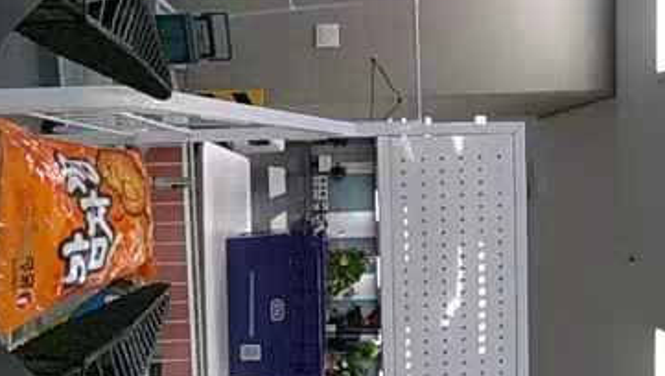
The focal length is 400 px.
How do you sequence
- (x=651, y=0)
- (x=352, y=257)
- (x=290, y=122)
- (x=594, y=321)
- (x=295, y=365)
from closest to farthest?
(x=290, y=122)
(x=295, y=365)
(x=651, y=0)
(x=594, y=321)
(x=352, y=257)

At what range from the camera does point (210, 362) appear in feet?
4.030

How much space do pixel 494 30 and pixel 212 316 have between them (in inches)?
77.23

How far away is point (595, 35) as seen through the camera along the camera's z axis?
83.71 inches

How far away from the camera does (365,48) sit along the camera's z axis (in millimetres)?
2165

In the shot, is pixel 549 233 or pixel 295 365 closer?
pixel 295 365

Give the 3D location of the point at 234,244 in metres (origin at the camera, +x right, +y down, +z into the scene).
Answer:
(-0.343, 0.198, 1.396)

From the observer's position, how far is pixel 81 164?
36.1 cm

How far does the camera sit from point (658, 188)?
186.7 cm

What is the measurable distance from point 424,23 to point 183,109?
82.64 inches

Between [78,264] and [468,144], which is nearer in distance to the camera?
[78,264]

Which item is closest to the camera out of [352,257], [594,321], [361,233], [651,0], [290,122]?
[290,122]

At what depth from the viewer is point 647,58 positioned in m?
1.921

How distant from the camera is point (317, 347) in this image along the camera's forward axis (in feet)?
4.406

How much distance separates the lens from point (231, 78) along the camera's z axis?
2.207 m

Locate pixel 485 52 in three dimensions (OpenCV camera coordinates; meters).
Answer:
(0.813, -0.721, 2.130)

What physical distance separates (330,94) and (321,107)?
9.7 cm

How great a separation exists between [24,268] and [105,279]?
0.362 feet

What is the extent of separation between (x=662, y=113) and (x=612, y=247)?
757 millimetres

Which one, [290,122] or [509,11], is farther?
[509,11]

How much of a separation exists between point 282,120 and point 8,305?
10.38 inches

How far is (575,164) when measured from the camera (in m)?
2.524

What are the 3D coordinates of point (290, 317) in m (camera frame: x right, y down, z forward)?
(-0.146, 0.446, 1.362)
